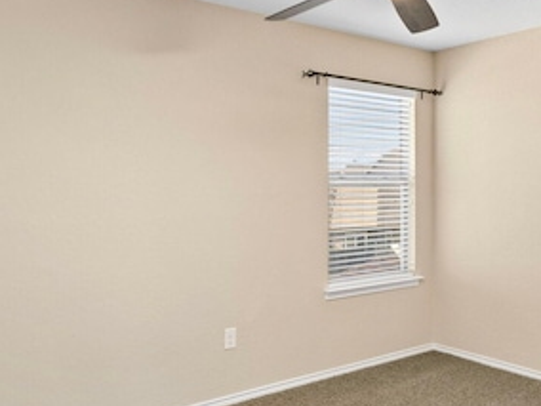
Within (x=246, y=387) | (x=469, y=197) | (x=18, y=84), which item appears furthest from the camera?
(x=469, y=197)

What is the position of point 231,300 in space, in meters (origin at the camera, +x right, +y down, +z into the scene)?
(-0.23, 0.60, 3.66)

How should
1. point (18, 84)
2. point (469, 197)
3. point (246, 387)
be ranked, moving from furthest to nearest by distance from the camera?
point (469, 197), point (246, 387), point (18, 84)

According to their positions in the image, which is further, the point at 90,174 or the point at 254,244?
the point at 254,244

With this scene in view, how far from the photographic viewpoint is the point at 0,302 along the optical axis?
9.60ft

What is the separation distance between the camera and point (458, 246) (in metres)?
4.50

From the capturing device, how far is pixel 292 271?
12.9 ft

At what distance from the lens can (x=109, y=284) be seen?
322 centimetres

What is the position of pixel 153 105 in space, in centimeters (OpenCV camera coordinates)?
(-65, -55, 332)

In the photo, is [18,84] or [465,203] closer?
[18,84]

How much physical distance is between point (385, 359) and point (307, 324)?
2.70 feet

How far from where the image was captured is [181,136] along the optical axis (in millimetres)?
3430

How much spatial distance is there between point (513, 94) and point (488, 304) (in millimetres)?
1568

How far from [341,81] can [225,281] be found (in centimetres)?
162

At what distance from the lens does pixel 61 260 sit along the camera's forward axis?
10.1ft

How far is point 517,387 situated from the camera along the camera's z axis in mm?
3783

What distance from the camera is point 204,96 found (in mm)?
3504

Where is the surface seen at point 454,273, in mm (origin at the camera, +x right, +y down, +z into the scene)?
(1474, 556, 4539)

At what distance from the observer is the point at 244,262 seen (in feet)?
12.2

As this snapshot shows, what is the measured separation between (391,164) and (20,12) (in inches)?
109

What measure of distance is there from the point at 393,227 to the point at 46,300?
2.60 meters

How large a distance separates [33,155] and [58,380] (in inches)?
45.3

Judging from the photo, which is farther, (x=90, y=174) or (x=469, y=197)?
(x=469, y=197)
